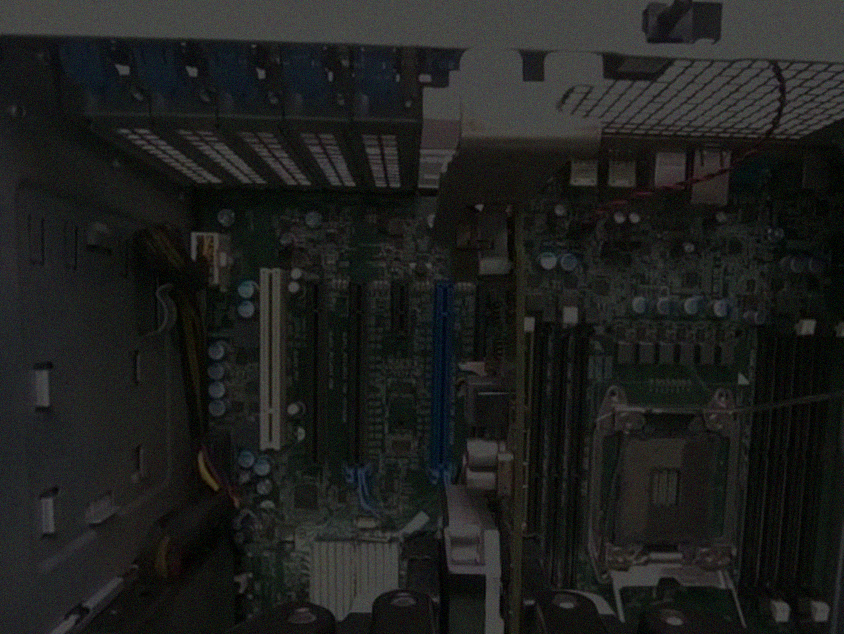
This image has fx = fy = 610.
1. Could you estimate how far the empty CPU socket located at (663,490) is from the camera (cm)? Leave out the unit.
30.9
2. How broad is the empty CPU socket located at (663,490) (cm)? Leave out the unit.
4.8
